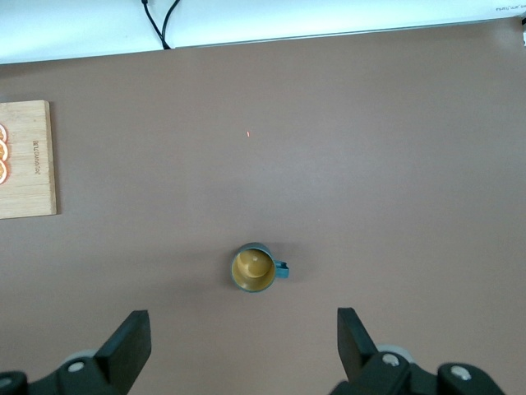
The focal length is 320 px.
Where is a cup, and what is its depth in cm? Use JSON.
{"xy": [255, 269], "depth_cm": 65.4}
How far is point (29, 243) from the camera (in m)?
0.663
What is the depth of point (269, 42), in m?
0.661
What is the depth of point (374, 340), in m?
0.658
